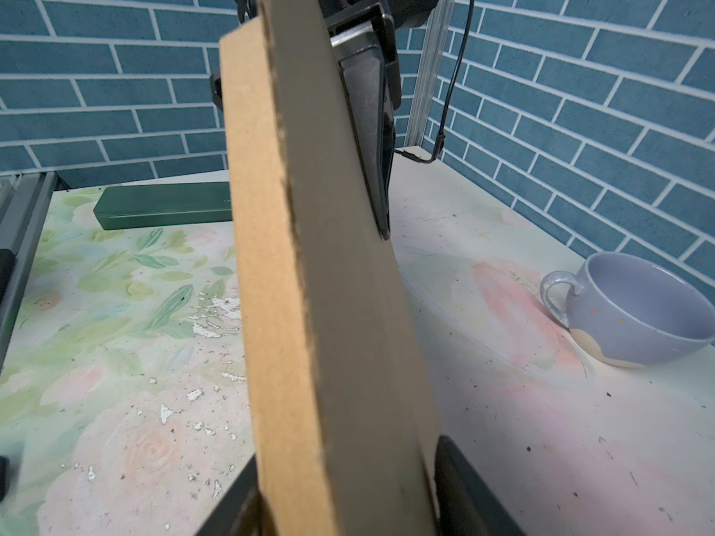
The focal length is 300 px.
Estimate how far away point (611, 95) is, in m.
0.427
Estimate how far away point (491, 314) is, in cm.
37.4
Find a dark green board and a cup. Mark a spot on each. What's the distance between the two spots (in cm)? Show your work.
Dark green board: at (145, 205), depth ≈ 42.0 cm
Cup: at (658, 304), depth ≈ 34.0 cm
Offset across the image ≈ 64.4 cm
Depth offset = 42.0 - 34.0 = 8.0 cm
Distance = √(offset across the image² + depth offset²) = √(64.4² + 8.0²) = 64.9 cm
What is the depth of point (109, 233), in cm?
40.6
